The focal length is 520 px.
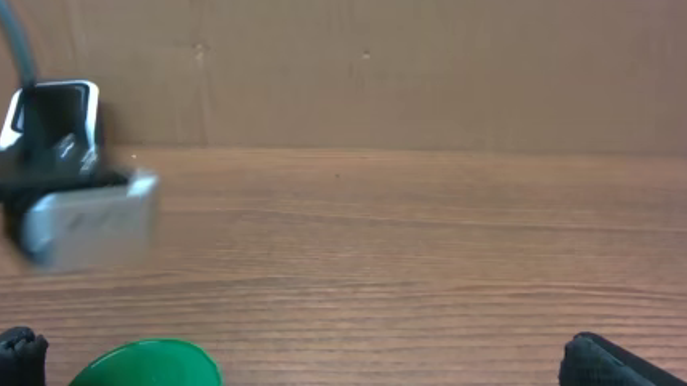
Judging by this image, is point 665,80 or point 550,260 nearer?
point 550,260

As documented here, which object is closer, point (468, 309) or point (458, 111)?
point (468, 309)

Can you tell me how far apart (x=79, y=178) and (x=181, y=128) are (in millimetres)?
489

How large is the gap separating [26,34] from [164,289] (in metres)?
0.392

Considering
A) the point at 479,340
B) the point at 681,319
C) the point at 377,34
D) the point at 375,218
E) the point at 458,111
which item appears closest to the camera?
the point at 479,340

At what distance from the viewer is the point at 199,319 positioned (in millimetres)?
368

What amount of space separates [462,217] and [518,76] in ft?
0.635

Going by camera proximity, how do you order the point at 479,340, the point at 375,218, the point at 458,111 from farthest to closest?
the point at 458,111
the point at 375,218
the point at 479,340

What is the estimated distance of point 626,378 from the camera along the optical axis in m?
0.080

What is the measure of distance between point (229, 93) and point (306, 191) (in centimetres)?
16.4

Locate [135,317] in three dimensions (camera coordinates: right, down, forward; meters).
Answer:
(-0.149, 0.089, 0.366)

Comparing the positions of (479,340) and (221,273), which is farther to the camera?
(221,273)

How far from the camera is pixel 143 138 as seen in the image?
0.636 metres

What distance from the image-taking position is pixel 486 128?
2.025 ft

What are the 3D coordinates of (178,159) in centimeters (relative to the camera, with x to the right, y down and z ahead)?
(-19.4, -4.0, 59.9)

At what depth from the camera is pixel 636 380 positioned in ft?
0.253

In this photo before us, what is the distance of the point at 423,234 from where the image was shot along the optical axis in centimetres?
47.2

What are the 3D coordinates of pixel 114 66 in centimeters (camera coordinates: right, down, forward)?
(-27.1, -14.9, 59.1)

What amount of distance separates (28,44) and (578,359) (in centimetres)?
67.1

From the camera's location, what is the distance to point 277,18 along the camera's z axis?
559 mm

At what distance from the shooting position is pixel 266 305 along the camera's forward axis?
0.384m

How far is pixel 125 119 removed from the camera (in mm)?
623

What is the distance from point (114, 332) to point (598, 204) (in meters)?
0.453
